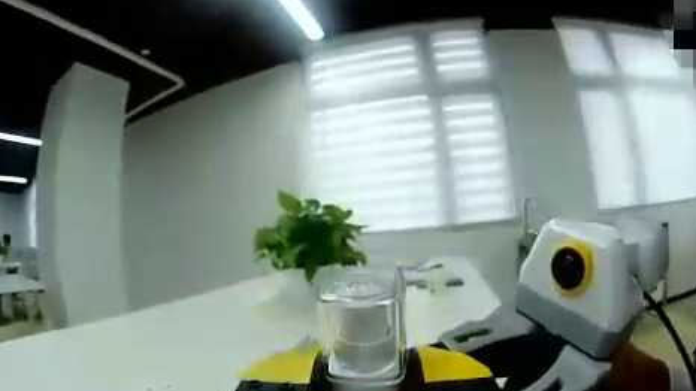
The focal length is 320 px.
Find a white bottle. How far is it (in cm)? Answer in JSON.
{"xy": [363, 379], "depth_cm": 9.9}
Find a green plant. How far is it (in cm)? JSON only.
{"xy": [309, 235], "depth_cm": 95.1}
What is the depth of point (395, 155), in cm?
246.0
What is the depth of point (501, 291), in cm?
222.3
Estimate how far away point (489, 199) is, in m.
2.287
